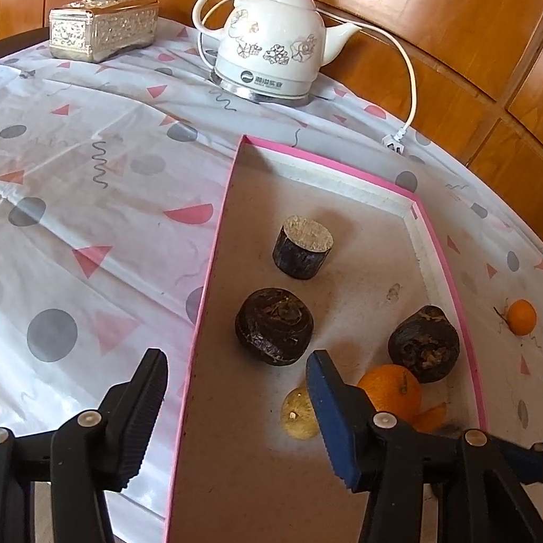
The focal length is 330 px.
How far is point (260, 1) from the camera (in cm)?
30.9
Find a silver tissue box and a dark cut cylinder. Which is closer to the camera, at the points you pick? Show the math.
Silver tissue box: at (93, 27), depth ≈ 34.1 cm
Dark cut cylinder: at (304, 244), depth ≈ 19.4 cm
Compare the depths: 19.4 < 34.1
Answer: dark cut cylinder
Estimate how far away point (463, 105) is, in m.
0.372
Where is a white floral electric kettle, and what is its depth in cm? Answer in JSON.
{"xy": [274, 37], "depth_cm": 32.3}
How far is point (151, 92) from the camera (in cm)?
34.5
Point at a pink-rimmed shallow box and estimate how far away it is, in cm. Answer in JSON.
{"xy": [259, 504], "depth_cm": 12.3}
